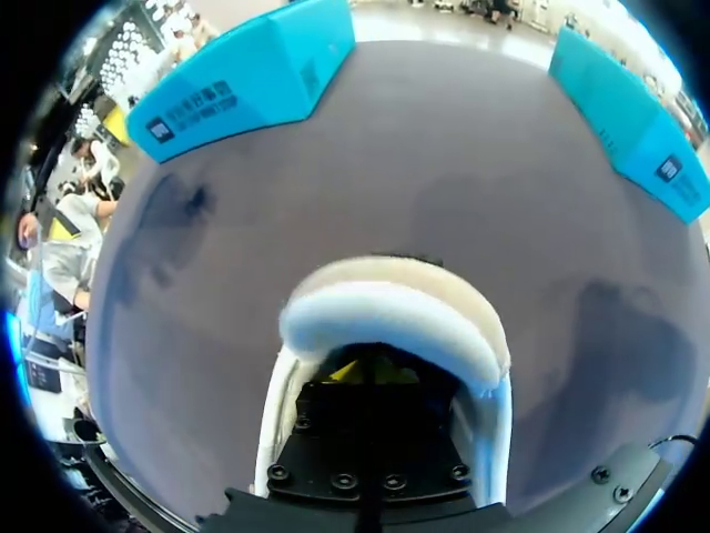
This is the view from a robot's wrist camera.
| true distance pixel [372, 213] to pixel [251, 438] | 20 cm |
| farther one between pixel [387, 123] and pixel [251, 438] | Pixel [387, 123] |
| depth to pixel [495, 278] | 15 cm |
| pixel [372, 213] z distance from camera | 17 cm |
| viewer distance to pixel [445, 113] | 20 cm |
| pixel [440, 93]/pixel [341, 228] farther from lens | Pixel [440, 93] |
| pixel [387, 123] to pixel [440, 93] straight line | 10 cm |
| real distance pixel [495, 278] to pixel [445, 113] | 18 cm |
